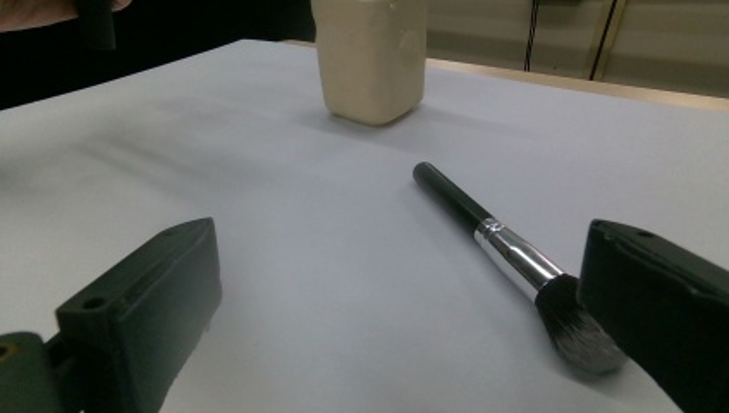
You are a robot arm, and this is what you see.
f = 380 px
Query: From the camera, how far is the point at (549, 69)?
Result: 1.383 metres
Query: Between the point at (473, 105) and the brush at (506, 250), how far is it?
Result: 0.225 metres
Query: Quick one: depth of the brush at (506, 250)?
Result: 0.191 metres
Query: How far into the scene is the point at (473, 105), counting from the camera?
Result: 0.375 metres
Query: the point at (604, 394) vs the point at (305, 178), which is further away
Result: The point at (305, 178)
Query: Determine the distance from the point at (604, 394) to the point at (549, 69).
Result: 1.491 metres
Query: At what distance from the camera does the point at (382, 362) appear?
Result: 0.164 metres
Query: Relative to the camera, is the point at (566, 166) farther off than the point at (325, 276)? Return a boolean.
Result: True
